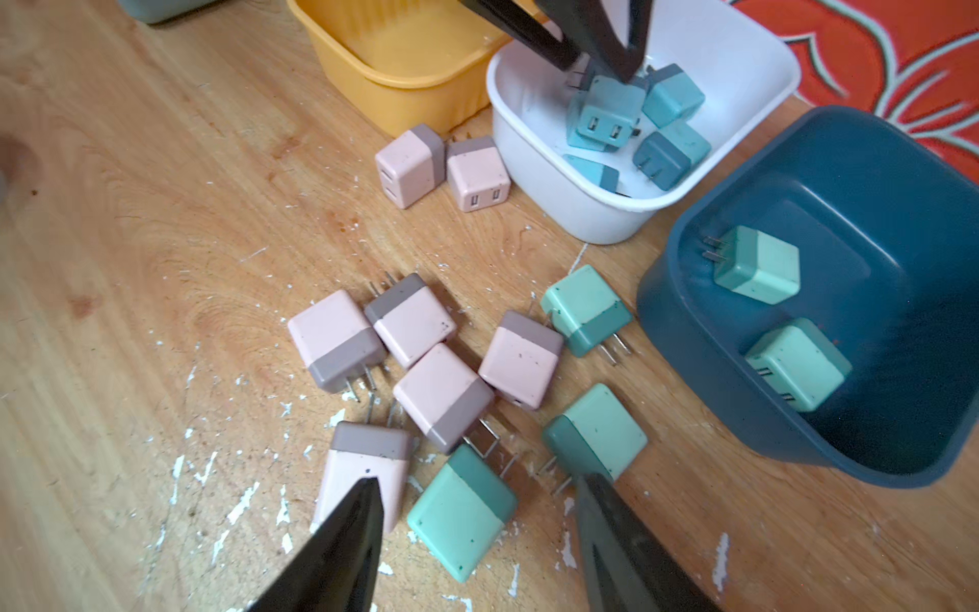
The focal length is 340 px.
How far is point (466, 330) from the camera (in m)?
0.238
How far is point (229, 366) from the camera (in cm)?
21.6
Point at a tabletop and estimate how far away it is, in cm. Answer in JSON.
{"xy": [159, 212], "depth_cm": 25.3}
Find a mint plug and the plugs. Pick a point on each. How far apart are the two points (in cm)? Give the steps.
Mint plug: at (460, 511), depth ≈ 17.2 cm
Plugs: at (439, 393), depth ≈ 19.1 cm
Offset across the image ≈ 5.1 cm
Depth offset = 19.1 − 17.2 = 1.9 cm
Total distance = √(offset across the image² + depth offset²) = √(5.1² + 1.9²) = 5.4 cm
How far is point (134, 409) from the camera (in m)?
0.203
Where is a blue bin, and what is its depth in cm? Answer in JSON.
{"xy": [689, 327], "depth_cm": 18.9}
